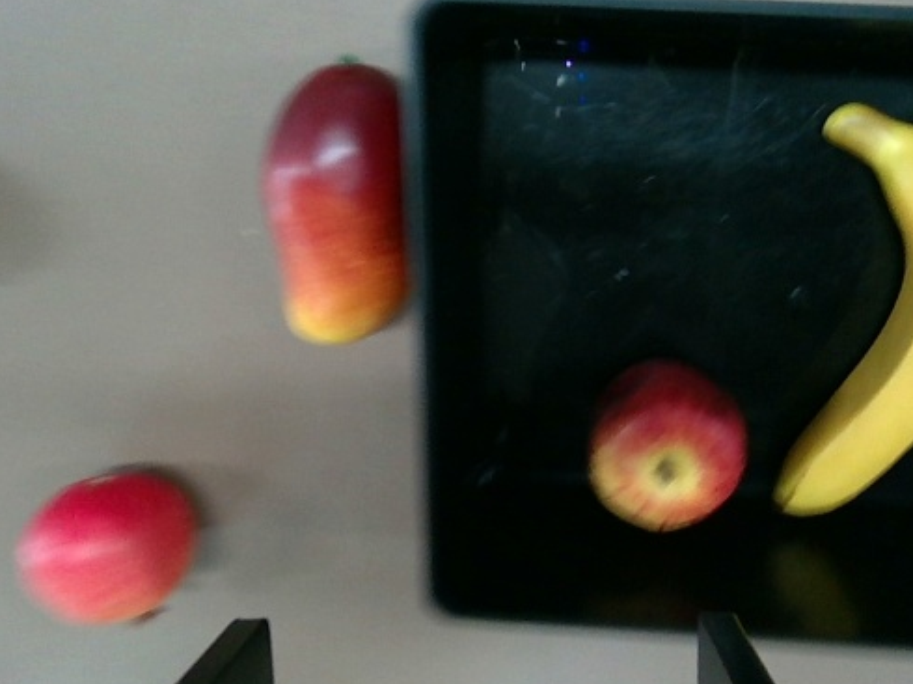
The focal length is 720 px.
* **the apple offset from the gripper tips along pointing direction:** 143 millimeters
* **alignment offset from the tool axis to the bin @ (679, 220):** right by 76 millimeters; up by 110 millimeters
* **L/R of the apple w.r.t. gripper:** right
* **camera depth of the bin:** 330 millimeters
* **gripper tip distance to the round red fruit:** 283 millimeters
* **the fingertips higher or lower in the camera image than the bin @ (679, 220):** lower
